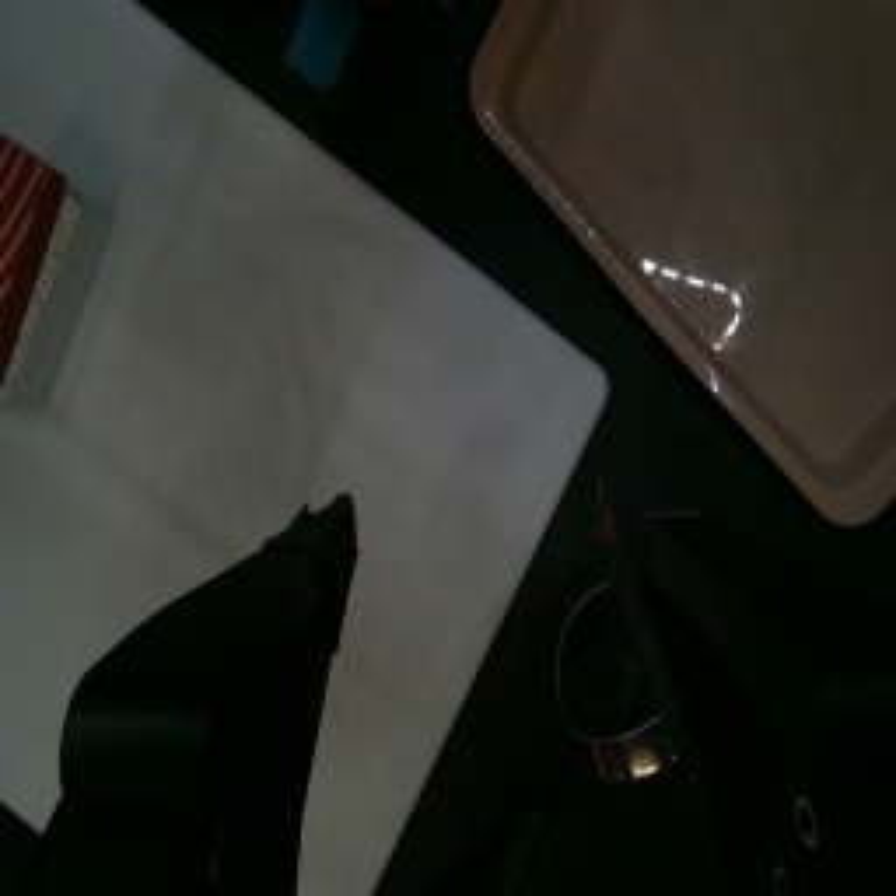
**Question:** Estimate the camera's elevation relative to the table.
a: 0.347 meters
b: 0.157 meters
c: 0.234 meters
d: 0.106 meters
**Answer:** c: 0.234 meters

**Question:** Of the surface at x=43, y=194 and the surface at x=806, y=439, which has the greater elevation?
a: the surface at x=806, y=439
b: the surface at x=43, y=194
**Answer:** b: the surface at x=43, y=194

